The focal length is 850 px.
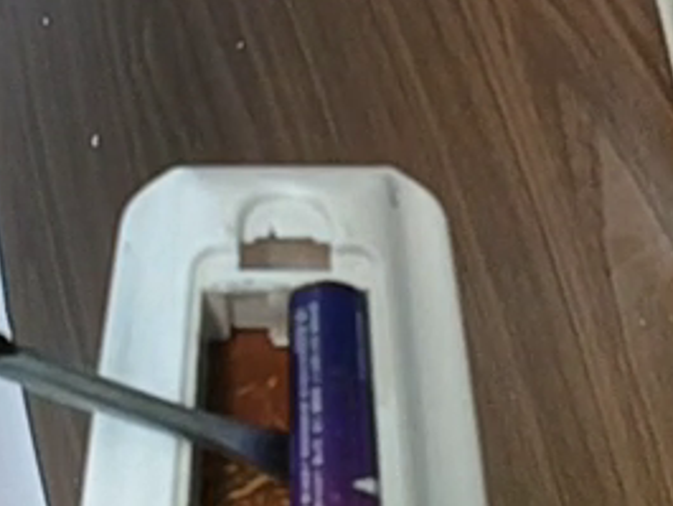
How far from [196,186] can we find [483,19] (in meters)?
0.187

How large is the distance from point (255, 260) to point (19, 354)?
0.039 metres

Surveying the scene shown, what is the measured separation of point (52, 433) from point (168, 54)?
0.254 meters

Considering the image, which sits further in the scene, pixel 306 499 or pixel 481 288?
pixel 481 288

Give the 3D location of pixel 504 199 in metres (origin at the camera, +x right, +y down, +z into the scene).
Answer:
(0.055, -0.017, 0.275)

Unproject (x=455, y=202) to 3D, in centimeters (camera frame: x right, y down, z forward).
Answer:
(4.1, -1.7, 28.9)

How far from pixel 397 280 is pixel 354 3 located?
0.233 metres

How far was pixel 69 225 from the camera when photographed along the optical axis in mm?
490

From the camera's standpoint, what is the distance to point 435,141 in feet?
0.968

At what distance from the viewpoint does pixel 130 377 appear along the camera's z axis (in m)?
0.103

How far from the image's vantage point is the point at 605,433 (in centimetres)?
24.9

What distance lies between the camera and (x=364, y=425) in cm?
9.9

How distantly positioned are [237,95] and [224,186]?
0.263 meters

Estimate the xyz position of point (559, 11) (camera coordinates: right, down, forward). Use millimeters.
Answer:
(71, -75, 257)

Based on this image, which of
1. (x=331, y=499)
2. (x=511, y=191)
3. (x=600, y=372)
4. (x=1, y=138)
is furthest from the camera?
(x=1, y=138)

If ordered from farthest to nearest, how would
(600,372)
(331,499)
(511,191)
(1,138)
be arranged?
1. (1,138)
2. (511,191)
3. (600,372)
4. (331,499)

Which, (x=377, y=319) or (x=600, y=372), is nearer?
(x=377, y=319)

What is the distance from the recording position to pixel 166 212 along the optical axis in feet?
0.386

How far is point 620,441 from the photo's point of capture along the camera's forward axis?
245 millimetres

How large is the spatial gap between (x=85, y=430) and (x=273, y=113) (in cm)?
23.6

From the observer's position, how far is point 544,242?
26.4 centimetres

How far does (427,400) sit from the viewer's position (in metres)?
0.103

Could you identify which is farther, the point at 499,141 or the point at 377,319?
the point at 499,141
